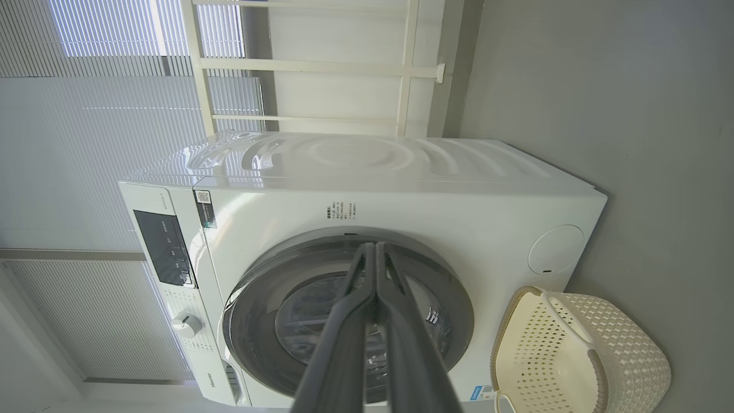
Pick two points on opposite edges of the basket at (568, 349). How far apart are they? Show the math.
Actual span ≈ 29.4 cm
Edges: (492, 349), (660, 349)
Span in the image = 660 − 492 = 168 px
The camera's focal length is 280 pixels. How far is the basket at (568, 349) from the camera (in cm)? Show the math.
Depth = focal length × actual span / span in the image = 280 × 29.4 / 168 = 49.0 cm
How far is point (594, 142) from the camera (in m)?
0.504
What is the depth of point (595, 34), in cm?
49.7
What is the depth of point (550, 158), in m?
0.618
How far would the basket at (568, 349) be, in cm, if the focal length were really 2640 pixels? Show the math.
Depth = focal length × actual span / span in the image = 2640 × 29.4 / 168 = 462.0 cm
